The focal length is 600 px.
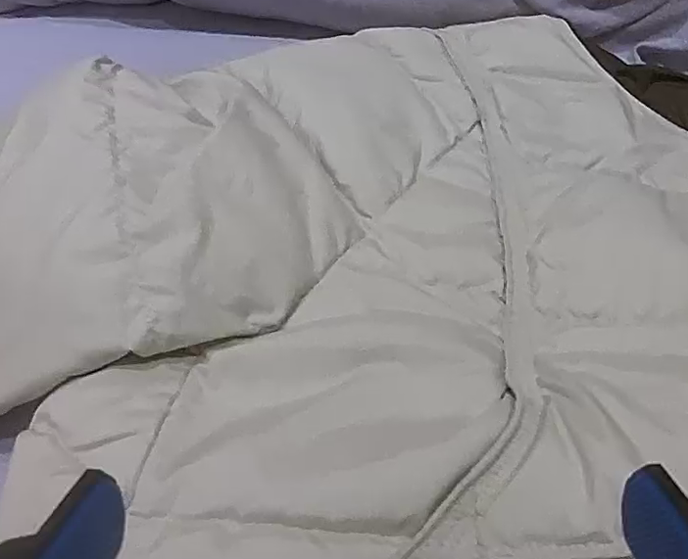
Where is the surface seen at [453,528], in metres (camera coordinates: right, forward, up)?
(0.028, 0.147, -0.065)

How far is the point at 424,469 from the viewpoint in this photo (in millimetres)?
158

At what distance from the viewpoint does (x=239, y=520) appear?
14.8 cm

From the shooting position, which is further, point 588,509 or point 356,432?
point 356,432

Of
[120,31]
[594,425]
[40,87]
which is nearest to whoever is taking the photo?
[594,425]

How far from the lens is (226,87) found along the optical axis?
28.1 centimetres

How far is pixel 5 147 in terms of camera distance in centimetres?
25.0

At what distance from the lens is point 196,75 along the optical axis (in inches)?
11.81

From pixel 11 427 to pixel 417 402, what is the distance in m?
0.151

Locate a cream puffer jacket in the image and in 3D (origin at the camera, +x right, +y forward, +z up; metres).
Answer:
(477, 337), at (0.045, 0.202, -0.020)

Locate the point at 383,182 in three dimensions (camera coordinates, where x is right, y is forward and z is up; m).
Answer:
(0.017, 0.258, 0.042)

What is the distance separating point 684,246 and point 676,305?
4.2 centimetres

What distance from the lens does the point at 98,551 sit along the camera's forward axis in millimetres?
93

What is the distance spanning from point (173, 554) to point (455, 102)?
0.829ft

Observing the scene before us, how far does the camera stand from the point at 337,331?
20.0 cm

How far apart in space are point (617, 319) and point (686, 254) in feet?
0.200

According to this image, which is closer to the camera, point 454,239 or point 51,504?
point 51,504

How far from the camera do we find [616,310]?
21.7 cm
